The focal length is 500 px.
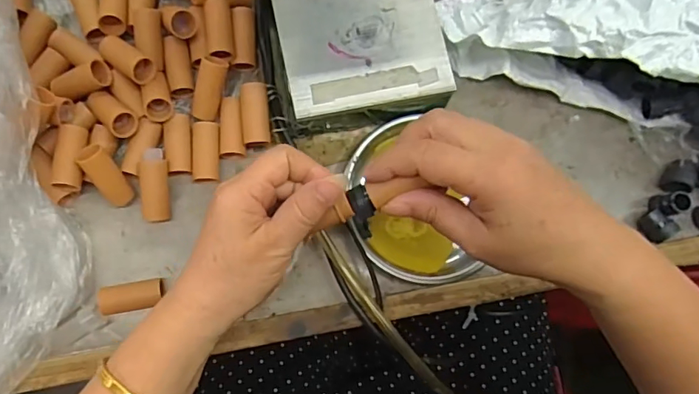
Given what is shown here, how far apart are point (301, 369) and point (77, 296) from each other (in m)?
0.211

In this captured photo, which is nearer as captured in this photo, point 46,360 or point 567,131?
point 46,360

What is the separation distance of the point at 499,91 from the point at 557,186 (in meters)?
0.199

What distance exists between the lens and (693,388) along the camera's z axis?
0.263 metres

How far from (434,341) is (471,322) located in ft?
0.131

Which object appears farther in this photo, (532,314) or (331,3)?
(532,314)

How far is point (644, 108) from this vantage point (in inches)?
17.42

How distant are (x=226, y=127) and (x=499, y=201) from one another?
22.3 centimetres

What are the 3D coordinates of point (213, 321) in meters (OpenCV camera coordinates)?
(-0.075, 0.069, 0.263)

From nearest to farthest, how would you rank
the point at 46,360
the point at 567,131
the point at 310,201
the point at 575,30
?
the point at 310,201 → the point at 46,360 → the point at 575,30 → the point at 567,131

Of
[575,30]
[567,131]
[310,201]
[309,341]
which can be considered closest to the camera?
[310,201]

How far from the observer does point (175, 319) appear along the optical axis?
26.1cm

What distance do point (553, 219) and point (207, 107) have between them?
0.261 m

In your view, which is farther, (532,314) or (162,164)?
(532,314)

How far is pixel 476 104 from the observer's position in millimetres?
434

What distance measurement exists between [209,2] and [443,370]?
1.247ft

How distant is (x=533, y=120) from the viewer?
1.451ft

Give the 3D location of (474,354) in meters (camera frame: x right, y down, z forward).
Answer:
(0.116, 0.150, 0.476)

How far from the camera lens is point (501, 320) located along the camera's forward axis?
488 mm

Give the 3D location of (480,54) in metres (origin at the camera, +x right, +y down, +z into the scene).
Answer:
(0.108, -0.118, 0.433)

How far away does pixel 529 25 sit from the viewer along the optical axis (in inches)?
15.14

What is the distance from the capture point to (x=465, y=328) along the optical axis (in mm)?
486

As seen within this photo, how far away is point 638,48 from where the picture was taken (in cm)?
36.7
